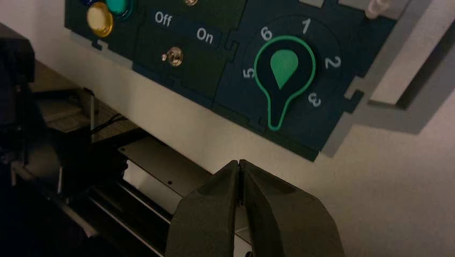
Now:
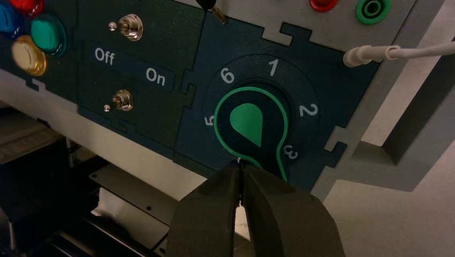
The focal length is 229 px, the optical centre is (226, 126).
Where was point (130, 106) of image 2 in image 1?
[180, 61]
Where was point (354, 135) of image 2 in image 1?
[370, 84]
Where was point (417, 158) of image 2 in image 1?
[424, 103]
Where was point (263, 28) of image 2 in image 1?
out of view
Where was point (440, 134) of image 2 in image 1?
[444, 81]
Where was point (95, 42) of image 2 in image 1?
[157, 7]
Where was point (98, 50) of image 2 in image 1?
[159, 14]
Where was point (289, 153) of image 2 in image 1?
[313, 101]
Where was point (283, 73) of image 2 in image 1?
[314, 31]
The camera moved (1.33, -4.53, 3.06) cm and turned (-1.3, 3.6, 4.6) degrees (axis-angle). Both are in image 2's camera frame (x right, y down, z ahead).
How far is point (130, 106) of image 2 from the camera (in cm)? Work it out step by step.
Same point in image 1: (180, 61)
Lens distortion: small
Corrected for the turn = (180, 61) rotated by (1.3, -3.6, -4.6) degrees = (159, 59)
Parallax in y = 59 - 106 = -47 px
Pixels from centre = 59 - 126 = -67 px
Depth = (focal length * move down - pixels from centre * move ahead) / parallax = (229 * (-4.53) - (-67) * 3.06) / (-47) = (-1037.37 - (-205.02)) / (-47) = -832.35 / (-47) = 17.7 cm
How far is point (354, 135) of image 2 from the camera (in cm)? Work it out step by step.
Same point in image 1: (370, 84)
Lens distortion: small
Corrected for the turn = (370, 84) rotated by (1.3, -3.6, -4.6) degrees = (347, 70)
Parallax in y = 70 - 135 = -65 px
Pixels from centre = 70 - 126 = -56 px
Depth = (focal length * move down - pixels from centre * move ahead) / parallax = (229 * (-4.53) - (-56) * 3.06) / (-65) = (-1037.37 - (-171.36)) / (-65) = -866.01 / (-65) = 13.3 cm
